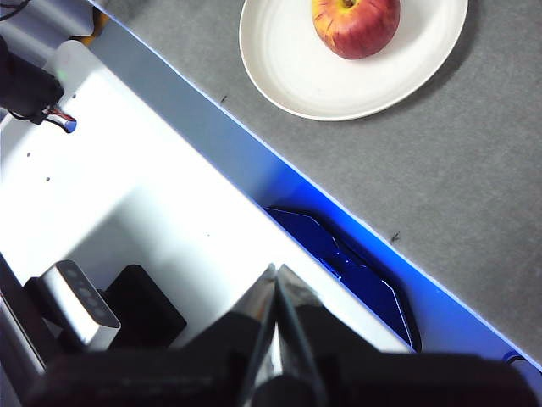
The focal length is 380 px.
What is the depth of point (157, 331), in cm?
36.6
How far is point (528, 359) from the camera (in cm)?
27.2
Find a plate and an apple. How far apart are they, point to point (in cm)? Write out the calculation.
Plate: at (313, 84), depth ≈ 36.0 cm
Apple: at (356, 29), depth ≈ 30.9 cm
Gap across the image ≈ 4.1 cm
Depth gap = 36.0 - 30.9 = 5.1 cm
Total distance = sqrt(gap across the image^2 + depth gap^2) = sqrt(4.1^2 + 5.1^2) = 6.5 cm
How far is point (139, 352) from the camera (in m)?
0.057
